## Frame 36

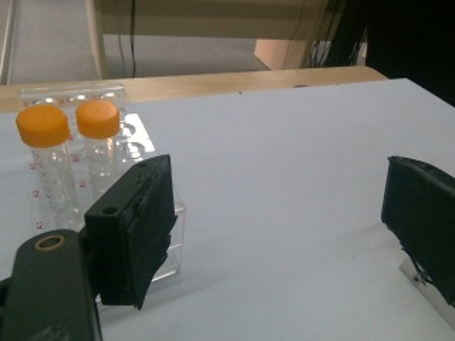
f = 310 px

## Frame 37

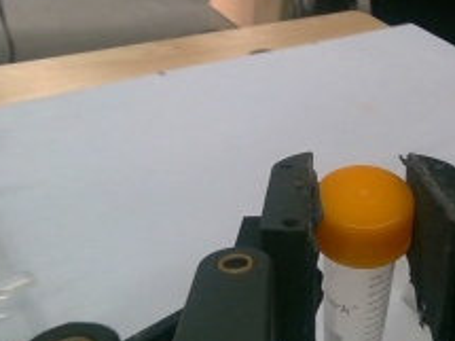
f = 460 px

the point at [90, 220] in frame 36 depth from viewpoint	69 millimetres
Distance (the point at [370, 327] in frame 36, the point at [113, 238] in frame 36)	225 millimetres
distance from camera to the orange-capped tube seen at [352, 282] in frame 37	91 millimetres
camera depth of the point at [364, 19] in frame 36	1400 millimetres
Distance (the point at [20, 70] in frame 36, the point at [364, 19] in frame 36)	1783 millimetres
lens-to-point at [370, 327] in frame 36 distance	221 millimetres
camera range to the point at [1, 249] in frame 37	290 millimetres
